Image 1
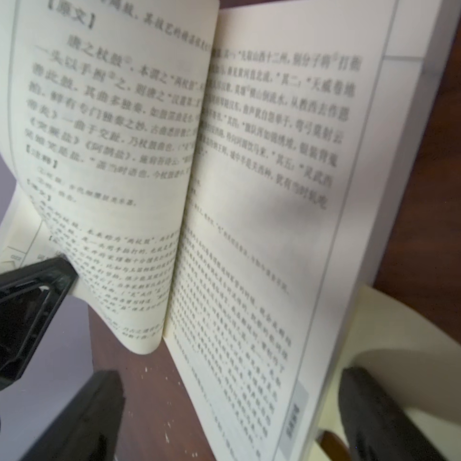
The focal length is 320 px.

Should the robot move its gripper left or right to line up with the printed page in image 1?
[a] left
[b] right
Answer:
[b] right
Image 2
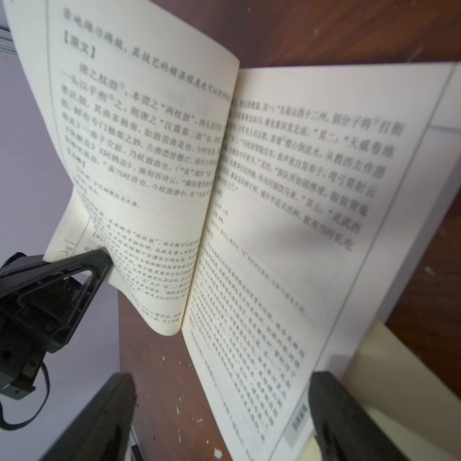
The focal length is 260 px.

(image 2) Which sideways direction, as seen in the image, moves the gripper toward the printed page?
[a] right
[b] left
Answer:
[b] left
